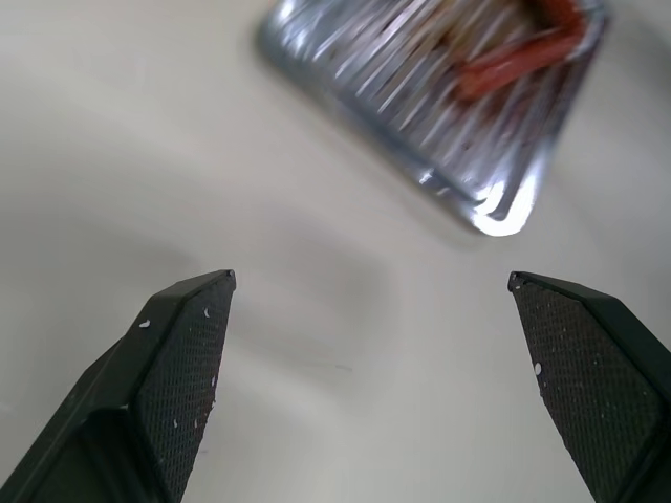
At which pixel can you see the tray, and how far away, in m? 419,94, 0.194 meters
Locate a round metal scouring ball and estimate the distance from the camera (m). This photo doesn't show any round metal scouring ball.
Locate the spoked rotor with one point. I can't see the spoked rotor here.
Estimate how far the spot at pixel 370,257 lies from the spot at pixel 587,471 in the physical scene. 0.099 meters.
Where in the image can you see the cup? No cup in view, so I can't say.
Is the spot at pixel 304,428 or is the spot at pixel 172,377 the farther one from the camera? The spot at pixel 304,428.
